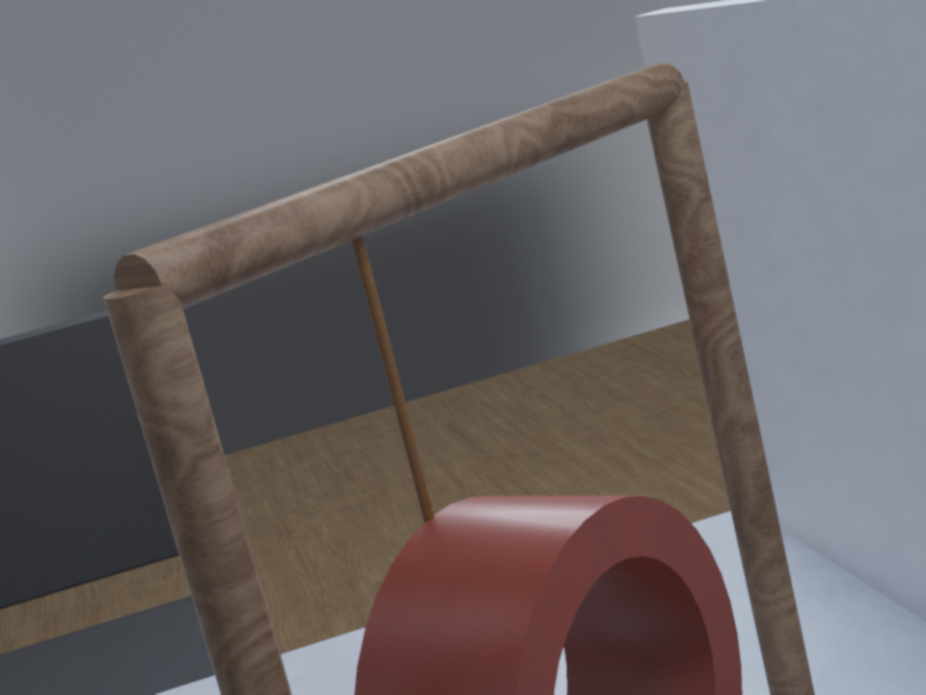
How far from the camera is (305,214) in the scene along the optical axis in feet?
1.22

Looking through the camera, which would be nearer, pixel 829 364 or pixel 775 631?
pixel 775 631

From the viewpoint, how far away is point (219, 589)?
0.35 meters

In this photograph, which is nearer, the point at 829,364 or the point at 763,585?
the point at 763,585

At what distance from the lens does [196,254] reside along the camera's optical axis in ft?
1.13

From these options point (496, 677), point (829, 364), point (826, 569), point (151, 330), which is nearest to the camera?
point (151, 330)

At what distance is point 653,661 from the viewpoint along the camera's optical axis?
0.44 meters

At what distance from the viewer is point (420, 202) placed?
0.40m

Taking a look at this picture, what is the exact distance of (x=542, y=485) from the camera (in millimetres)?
3683

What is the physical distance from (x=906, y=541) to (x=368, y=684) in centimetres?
47.1

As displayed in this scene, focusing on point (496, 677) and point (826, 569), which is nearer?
point (496, 677)

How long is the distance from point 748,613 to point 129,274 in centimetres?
57.9

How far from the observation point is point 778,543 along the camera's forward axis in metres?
0.54

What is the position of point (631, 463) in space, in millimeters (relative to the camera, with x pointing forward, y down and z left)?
(3678, 268, -388)

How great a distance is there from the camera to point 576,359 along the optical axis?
15.661 ft

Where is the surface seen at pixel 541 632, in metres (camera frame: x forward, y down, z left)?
(0.364, 0.065, -0.018)

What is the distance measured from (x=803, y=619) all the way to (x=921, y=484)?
0.12 meters

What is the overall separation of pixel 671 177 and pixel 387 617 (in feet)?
0.63

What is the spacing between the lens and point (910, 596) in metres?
0.80

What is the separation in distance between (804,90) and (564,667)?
321mm

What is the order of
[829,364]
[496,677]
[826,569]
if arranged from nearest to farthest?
[496,677] < [829,364] < [826,569]

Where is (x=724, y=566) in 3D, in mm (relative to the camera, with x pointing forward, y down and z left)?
(921, 126, -151)

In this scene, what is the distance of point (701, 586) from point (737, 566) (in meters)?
0.51
